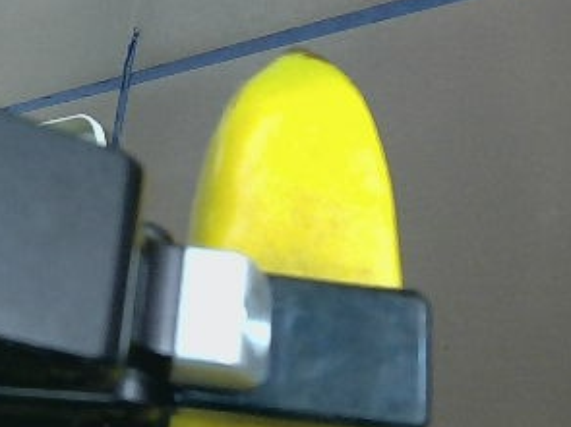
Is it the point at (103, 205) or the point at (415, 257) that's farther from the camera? point at (415, 257)
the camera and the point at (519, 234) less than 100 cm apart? Yes.
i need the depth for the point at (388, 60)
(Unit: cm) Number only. 49.6
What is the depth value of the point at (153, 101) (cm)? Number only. 62.4
